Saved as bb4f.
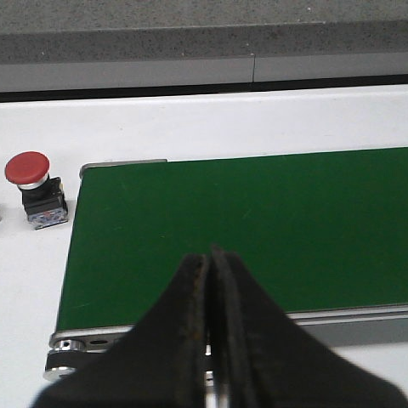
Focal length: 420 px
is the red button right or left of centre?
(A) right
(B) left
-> (B)
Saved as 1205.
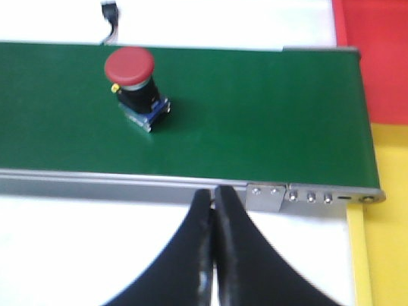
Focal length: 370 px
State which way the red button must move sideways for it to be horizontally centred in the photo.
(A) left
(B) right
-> (B)
